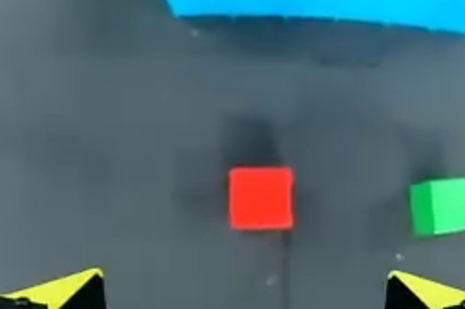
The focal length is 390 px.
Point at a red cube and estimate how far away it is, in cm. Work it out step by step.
Pixel: (260, 196)
Endpoints: (227, 199), (293, 199)
Apparent size = 293 − 227 = 66 px
Real size ≈ 3.3 cm
Distance from the camera = focal length × real size ÷ apparent size = 390 × 3.3 ÷ 66 = 19.5 cm
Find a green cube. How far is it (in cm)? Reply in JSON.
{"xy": [442, 205], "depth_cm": 18.9}
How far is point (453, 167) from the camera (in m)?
0.222
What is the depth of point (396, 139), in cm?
22.6
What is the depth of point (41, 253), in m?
0.206
